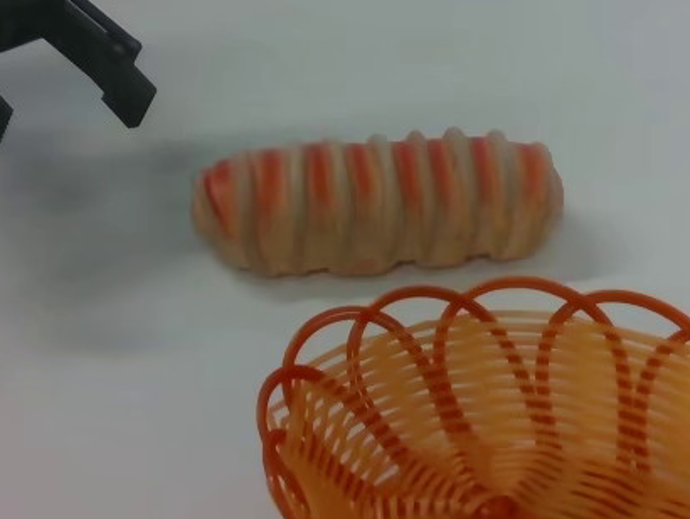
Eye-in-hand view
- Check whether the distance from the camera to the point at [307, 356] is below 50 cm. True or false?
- True.
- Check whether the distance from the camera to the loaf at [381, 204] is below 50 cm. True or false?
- True.
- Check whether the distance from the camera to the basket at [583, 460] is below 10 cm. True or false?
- False.
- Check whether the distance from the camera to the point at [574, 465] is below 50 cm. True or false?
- True.
